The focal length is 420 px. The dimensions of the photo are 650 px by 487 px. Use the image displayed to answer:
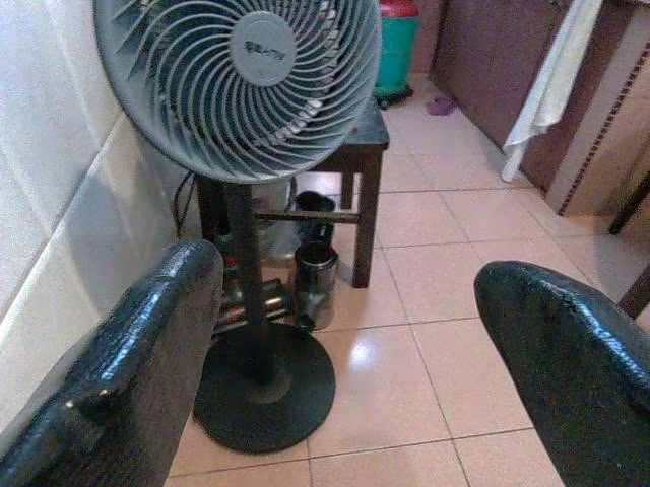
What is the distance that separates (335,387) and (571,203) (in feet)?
3.061

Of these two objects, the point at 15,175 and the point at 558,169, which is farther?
the point at 558,169

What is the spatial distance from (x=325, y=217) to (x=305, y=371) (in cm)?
32.3

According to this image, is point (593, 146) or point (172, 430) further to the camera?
point (593, 146)

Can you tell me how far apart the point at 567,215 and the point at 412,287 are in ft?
2.046

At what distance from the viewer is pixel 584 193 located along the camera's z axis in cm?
123.2

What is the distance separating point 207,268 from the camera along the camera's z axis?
0.297ft

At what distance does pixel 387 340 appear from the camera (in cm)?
91.7

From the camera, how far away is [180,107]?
33.8 centimetres

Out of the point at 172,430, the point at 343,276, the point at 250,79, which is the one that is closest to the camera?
the point at 172,430

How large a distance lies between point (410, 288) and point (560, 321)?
0.968m

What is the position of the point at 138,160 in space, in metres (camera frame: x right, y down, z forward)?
(-0.324, -0.140, 0.702)

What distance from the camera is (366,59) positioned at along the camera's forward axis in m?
0.386

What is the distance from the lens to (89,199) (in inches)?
19.92

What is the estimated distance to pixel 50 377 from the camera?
0.058 m

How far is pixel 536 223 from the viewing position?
1.241m

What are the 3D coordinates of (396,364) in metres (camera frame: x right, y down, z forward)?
(0.145, 0.260, 0.877)

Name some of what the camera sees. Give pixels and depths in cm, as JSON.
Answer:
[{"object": "fan", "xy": [244, 71], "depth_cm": 33.9}]
